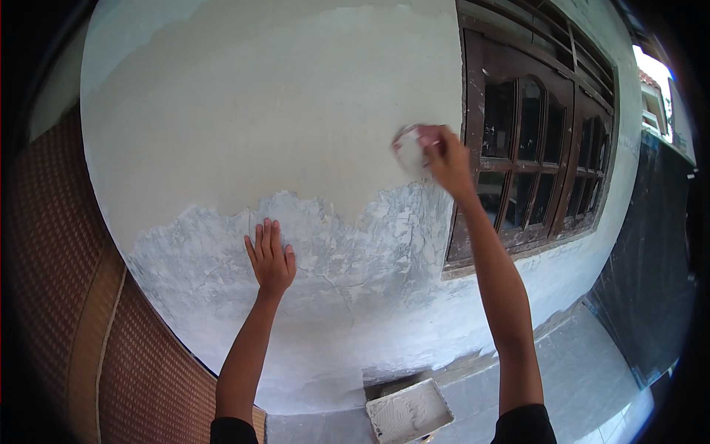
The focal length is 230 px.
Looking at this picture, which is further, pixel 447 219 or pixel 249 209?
pixel 447 219

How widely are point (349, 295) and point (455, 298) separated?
1.132 feet

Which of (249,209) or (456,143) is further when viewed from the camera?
(249,209)

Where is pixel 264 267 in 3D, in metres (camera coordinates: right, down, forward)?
(-0.189, 0.083, 0.444)

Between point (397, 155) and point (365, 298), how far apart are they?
36.7 cm

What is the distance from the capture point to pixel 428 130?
352 mm

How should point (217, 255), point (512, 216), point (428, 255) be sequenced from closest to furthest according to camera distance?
point (217, 255) < point (428, 255) < point (512, 216)

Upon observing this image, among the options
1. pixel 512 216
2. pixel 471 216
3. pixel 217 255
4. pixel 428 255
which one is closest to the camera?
pixel 471 216

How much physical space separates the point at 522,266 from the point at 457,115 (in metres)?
0.61

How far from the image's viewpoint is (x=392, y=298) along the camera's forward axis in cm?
58.6

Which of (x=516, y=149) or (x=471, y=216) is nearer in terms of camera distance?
(x=471, y=216)

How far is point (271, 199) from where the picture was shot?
0.40m

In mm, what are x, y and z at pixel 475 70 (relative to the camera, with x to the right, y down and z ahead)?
(264, -343, 354)

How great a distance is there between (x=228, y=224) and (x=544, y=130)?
0.86 m

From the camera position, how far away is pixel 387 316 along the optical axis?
2.063ft

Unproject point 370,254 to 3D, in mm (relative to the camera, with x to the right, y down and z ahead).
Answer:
(35, 60, 502)

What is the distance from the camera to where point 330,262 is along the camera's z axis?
0.49 metres

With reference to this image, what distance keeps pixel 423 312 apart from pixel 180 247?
27.58 inches

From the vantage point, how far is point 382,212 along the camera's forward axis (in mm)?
453

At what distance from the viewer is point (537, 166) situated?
1.624 ft

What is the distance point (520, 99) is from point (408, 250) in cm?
49.7

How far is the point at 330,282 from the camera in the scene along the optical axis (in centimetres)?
52.4

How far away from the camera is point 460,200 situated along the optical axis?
33.3cm
